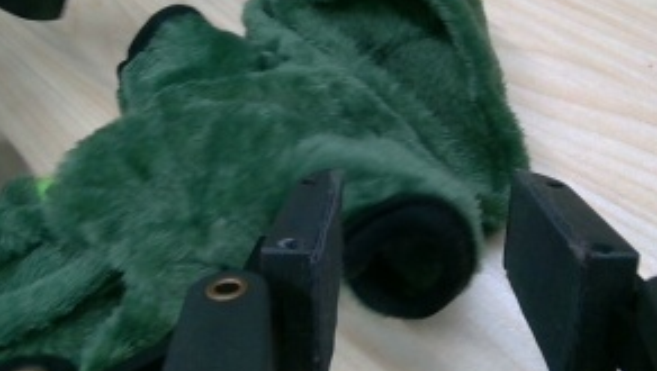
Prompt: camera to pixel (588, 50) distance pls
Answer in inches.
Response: Pixel (588, 50) sits about 8.1 inches away.

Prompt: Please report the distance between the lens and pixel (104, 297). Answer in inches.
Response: Pixel (104, 297) sits about 6.9 inches away.

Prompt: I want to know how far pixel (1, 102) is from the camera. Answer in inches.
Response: Roughly 10.2 inches from the viewpoint.

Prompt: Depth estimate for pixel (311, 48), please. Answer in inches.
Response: Approximately 7.7 inches.

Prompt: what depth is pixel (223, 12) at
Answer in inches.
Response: It's 10.3 inches away.

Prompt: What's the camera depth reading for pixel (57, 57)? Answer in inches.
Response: The depth is 10.5 inches.

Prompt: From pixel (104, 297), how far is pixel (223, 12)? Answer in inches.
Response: Around 6.2 inches, point to point.

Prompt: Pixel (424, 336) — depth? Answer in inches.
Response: 6.4 inches, roughly.

